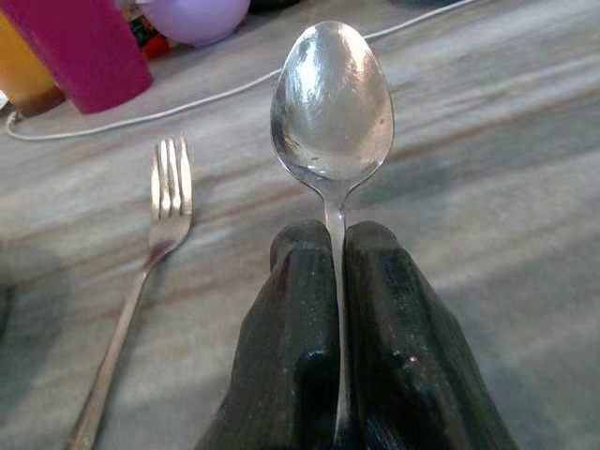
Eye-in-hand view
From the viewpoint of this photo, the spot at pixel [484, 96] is 20 cm away.
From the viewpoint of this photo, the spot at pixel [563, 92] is 18 cm away.
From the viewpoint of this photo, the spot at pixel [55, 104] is 43 cm away.
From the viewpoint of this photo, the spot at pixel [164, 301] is 15 cm away.
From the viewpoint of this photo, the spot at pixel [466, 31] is 27 cm away.
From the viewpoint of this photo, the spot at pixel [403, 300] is 7 cm away.
